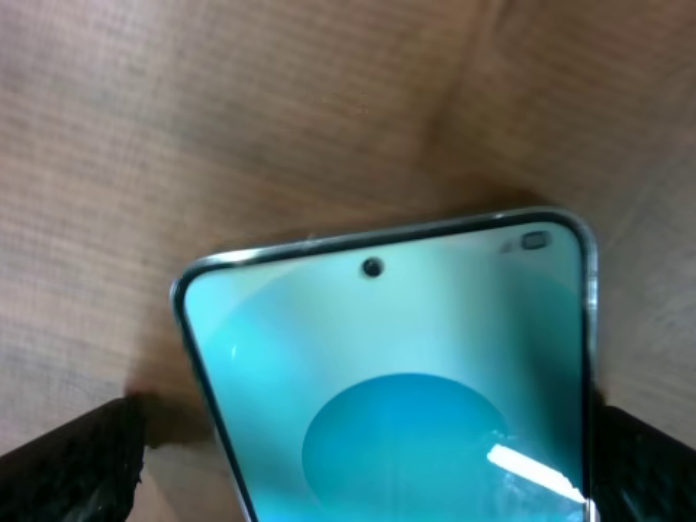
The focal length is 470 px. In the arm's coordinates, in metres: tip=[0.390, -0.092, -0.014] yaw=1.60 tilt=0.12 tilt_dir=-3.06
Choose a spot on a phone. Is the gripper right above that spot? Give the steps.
Phone: at (389, 345)
Where the gripper would land: (364, 428)
Error right in the image ≈ 0.005 m
Error up in the image ≈ 0.020 m
Image right, in the arm's axes = (cos(yaw), sin(yaw)) = (cos(1.60), sin(1.60)) = (-0.029, 1.000)
Image up, in the arm's axes = (-sin(yaw), cos(yaw)) = (-1.000, -0.029)
Move = error right × image right + error up × image up = 0.005 × (-0.029, 1.000) + 0.020 × (-1.000, -0.029) = (-0.020, 0.004) m
Goal = tip + move = (0.390, -0.092) + (-0.020, 0.004) = (0.370, -0.088) m
Distance to move = √((-0.020)² + 0.004²) = 0.02040 m
Lined up (within 0.02 m)? 0.02040 ≥ 0.02, so no
